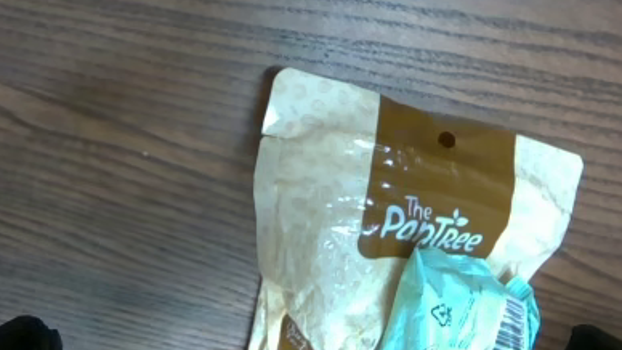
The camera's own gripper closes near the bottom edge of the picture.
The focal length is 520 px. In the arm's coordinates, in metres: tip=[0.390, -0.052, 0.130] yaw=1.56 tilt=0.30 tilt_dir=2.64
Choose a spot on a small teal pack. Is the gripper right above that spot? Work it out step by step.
Small teal pack: pixel (456, 347)
Going straight down, the gripper lands at: (263, 198)
Offset right in the image: about 0.073 m
Offset up in the image: about -0.055 m
Image right, in the arm's axes = (cos(yaw), sin(yaw)) = (cos(1.56), sin(1.56)) = (0.011, 1.000)
Image up, in the arm's axes = (-sin(yaw), cos(yaw)) = (-1.000, 0.011)
Move = offset right * image right + offset up * image up = 0.073 * (0.011, 1.000) + (-0.055) * (-1.000, 0.011) = (0.056, 0.072) m
Target = tip + move = (0.390, -0.052) + (0.056, 0.072) = (0.446, 0.020) m
Distance to move = sqrt(0.056^2 + 0.072^2) = 0.091 m
Lined up (within 0.02 m)? 0.091 >= 0.02, so no
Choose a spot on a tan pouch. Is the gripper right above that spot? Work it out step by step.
Tan pouch: pixel (388, 177)
Going straight down, the gripper lands at: (263, 198)
Offset right in the image: about 0.048 m
Offset up in the image: about 0.009 m
Image right, in the arm's axes = (cos(yaw), sin(yaw)) = (cos(1.56), sin(1.56)) = (0.011, 1.000)
Image up, in the arm's axes = (-sin(yaw), cos(yaw)) = (-1.000, 0.011)
Move = offset right * image right + offset up * image up = 0.048 * (0.011, 1.000) + 0.009 * (-1.000, 0.011) = (-0.008, 0.048) m
Target = tip + move = (0.390, -0.052) + (-0.008, 0.048) = (0.382, -0.004) m
Distance to move = sqrt((-0.008)^2 + 0.048^2) = 0.049 m
Lined up (within 0.02 m)? 0.049 >= 0.02, so no
